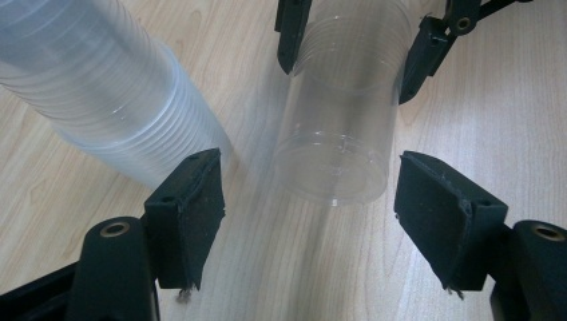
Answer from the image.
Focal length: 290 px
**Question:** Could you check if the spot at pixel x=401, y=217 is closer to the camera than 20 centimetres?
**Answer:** yes

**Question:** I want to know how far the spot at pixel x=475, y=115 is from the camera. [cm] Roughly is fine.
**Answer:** 21 centimetres

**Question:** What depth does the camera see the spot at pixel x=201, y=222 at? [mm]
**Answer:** 82 millimetres

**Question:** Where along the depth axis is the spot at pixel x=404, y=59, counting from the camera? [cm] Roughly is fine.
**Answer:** 15 centimetres

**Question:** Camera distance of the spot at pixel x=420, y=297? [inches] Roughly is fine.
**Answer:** 7 inches

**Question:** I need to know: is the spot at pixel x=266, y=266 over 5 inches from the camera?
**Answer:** yes

